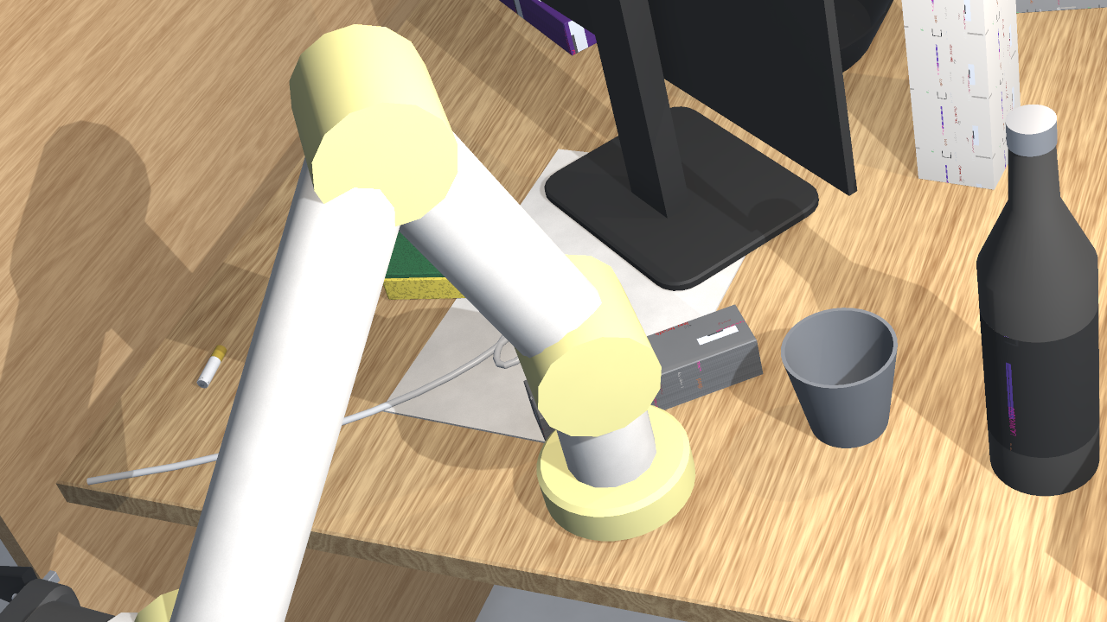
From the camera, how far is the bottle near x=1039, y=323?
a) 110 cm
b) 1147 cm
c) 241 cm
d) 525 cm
a
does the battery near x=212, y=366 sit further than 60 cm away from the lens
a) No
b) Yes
b
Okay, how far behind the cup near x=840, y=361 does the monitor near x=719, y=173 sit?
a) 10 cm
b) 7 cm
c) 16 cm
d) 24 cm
d
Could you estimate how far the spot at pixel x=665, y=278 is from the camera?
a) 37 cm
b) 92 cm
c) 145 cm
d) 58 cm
c
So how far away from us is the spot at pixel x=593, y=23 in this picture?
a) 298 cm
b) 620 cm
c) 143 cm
c
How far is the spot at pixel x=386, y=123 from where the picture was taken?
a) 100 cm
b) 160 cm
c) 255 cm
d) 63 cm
a
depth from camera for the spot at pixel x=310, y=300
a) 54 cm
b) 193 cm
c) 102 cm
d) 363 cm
c
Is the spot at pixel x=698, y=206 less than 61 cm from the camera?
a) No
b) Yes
a
